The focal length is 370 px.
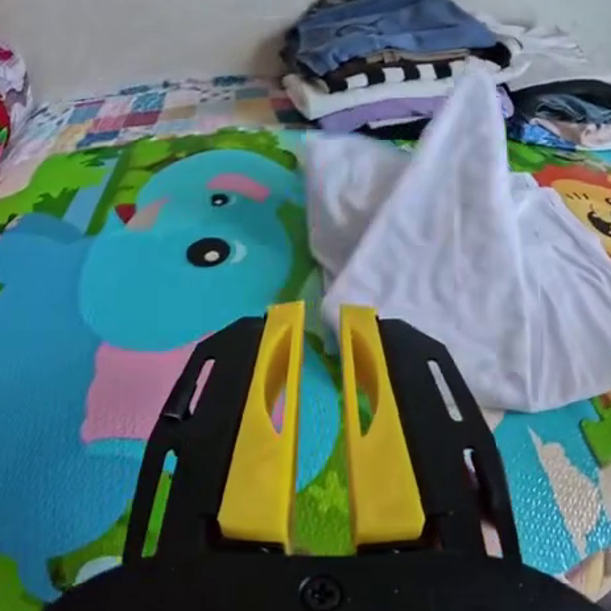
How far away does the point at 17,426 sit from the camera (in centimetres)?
23.3

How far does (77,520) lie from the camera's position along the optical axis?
0.199m

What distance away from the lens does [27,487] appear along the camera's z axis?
0.676ft

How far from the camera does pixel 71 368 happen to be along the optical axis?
27.1 cm

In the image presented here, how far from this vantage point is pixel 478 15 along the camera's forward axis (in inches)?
24.49

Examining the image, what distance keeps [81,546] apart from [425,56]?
0.736 metres

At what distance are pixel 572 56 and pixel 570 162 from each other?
282 millimetres

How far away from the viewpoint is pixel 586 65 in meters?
0.537

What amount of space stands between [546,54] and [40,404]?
3.140ft

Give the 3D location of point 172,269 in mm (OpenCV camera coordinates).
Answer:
(-130, -34, 350)

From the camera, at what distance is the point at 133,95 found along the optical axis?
678 mm

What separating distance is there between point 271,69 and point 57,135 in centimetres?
46.7

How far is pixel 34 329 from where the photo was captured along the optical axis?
0.292 meters

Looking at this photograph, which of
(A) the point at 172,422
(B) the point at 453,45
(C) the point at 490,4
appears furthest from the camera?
(C) the point at 490,4

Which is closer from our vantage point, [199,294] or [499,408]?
[499,408]

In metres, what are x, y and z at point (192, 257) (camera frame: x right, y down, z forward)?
(-0.114, -0.047, 0.362)

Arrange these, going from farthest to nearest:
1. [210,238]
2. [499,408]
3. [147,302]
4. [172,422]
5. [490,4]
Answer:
[490,4] → [210,238] → [147,302] → [499,408] → [172,422]

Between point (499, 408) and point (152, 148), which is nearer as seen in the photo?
point (499, 408)

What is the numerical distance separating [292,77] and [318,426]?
61.5 centimetres

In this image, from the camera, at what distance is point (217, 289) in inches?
13.22

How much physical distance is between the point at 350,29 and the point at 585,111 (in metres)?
0.464

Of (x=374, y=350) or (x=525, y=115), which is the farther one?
(x=525, y=115)

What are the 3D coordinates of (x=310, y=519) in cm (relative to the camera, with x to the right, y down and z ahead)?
(0.2, 13.2, 21.0)
